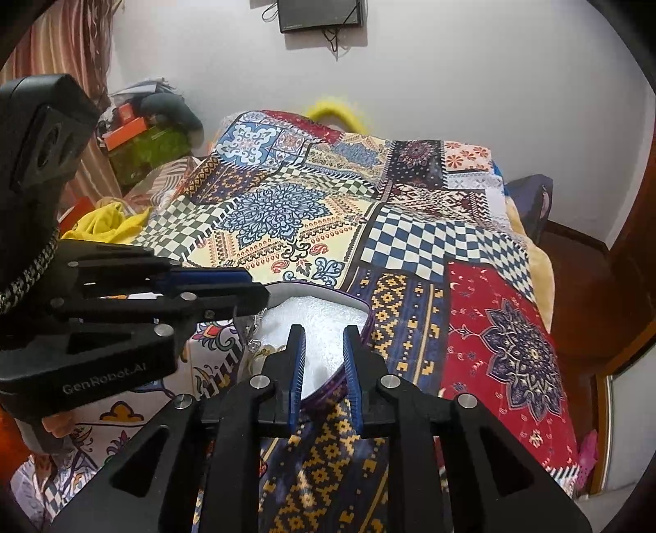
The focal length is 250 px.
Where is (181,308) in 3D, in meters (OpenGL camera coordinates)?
(-0.057, -0.016, -0.094)

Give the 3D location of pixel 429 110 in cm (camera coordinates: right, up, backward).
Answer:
(54.1, 78.7, -97.1)

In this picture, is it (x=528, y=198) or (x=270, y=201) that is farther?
(x=528, y=198)

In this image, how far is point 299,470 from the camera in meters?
0.118

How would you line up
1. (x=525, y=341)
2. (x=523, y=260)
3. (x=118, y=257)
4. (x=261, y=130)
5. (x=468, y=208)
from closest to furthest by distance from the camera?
1. (x=118, y=257)
2. (x=525, y=341)
3. (x=523, y=260)
4. (x=468, y=208)
5. (x=261, y=130)

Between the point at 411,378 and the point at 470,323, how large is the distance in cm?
6.9

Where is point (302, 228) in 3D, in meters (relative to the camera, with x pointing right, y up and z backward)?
(-0.018, 0.045, -0.263)

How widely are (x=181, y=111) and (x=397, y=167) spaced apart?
146.2 centimetres

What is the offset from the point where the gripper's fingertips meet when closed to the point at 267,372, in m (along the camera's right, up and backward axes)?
(-0.020, 0.000, 0.043)

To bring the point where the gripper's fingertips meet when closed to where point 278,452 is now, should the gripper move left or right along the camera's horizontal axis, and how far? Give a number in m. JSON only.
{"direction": "left", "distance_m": 0.027}

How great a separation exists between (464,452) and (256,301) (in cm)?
12.1

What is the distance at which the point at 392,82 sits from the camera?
36.60 inches

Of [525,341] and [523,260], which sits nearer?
[525,341]

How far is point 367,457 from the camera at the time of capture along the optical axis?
4.69 inches

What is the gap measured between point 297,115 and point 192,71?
1.179 m

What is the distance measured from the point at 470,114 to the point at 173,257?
134.0cm

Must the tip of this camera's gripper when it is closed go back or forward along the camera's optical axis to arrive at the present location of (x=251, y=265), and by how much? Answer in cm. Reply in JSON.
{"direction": "forward", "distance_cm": 11.3}

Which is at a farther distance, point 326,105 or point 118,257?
point 326,105

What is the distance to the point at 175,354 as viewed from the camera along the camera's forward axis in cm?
7.7

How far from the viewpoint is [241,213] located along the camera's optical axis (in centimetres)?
30.2

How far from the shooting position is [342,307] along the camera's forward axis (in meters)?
0.177

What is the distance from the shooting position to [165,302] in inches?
3.61

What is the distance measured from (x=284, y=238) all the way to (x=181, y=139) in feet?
5.532

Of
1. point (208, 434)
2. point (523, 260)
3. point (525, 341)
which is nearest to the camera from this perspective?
point (208, 434)

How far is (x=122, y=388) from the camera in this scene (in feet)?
0.175

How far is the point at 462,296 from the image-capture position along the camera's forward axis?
199 millimetres

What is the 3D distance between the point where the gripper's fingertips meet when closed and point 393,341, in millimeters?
73
